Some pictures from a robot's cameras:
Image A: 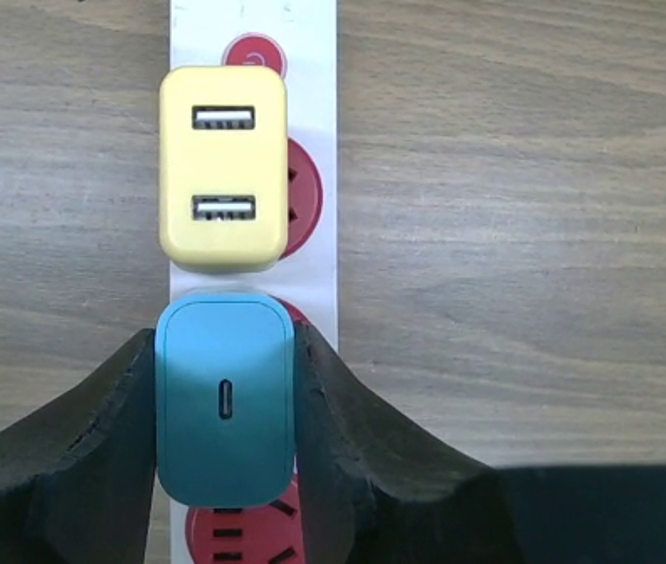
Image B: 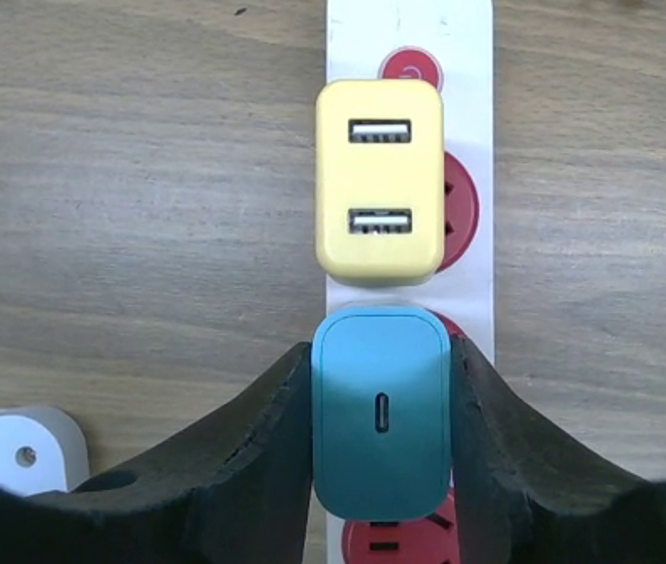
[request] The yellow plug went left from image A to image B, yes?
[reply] no
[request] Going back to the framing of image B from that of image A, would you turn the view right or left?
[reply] left
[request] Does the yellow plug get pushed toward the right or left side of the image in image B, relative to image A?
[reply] right
